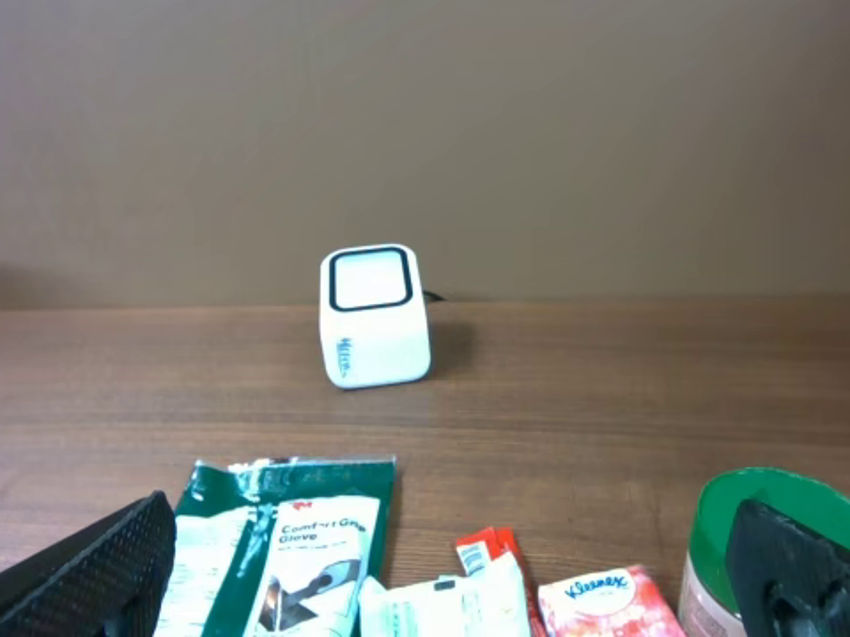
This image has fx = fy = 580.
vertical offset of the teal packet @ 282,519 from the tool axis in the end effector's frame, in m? 0.188 m down
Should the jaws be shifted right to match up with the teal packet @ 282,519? no
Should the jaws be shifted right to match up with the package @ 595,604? yes
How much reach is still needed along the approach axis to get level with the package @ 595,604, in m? 0.109 m
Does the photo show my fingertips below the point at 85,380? yes
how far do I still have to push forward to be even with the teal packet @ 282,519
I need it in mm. 196 mm
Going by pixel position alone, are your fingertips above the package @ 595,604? yes
